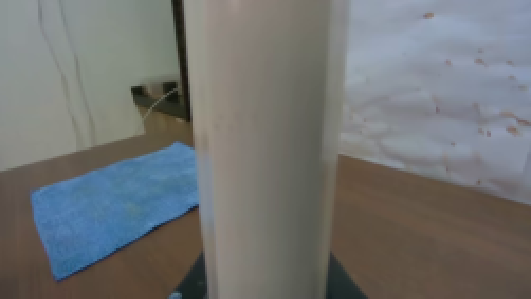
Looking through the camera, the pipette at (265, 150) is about 5.0 centimetres away.
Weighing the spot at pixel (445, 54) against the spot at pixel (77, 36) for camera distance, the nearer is the spot at pixel (445, 54).
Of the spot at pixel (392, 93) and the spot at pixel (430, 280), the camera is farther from the spot at pixel (392, 93).
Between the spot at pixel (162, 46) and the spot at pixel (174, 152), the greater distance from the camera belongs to the spot at pixel (162, 46).
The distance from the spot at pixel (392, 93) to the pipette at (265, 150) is 48.5 centimetres.
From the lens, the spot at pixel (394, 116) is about 47.6 centimetres away.
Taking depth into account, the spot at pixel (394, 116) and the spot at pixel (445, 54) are 11.8 centimetres apart.
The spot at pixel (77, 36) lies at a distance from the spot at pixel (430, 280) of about 161.4 centimetres.
